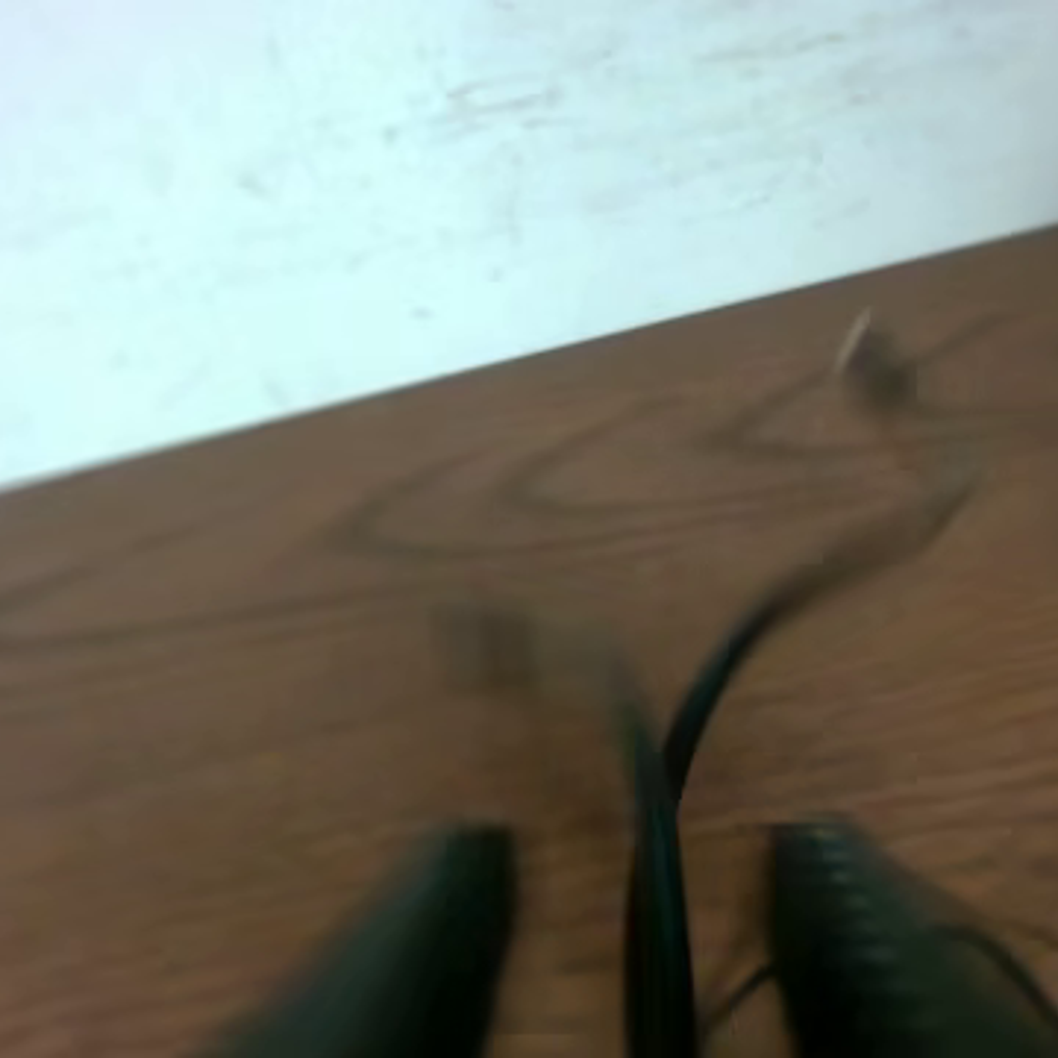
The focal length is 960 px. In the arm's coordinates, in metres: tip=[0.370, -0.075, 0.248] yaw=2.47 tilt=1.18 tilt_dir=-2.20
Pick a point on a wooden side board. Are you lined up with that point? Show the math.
Wooden side board: pixel (89, 733)
Going straight down, the gripper lands: below the image
Gap right in the image ≈ -0.274 m
Gap up in the image ≈ 0.171 m
Image right, in the arm's axes = (cos(yaw), sin(yaw)) = (cos(2.47), sin(2.47)) = (-0.783, 0.622)
Image up, in the arm's axes = (-sin(yaw), cos(yaw)) = (-0.622, -0.783)
Move = gap right × image right + gap up × image up = -0.274 × (-0.783, 0.622) + 0.171 × (-0.622, -0.783) = (0.108, -0.304) m
Goal = tip + move = (0.370, -0.075) + (0.108, -0.304) = (0.478, -0.379) m
Length of the move = √(0.108² + (-0.304)²) = 0.323 m
Lined up (within 0.02 m)? 0.323 ≥ 0.02, so no
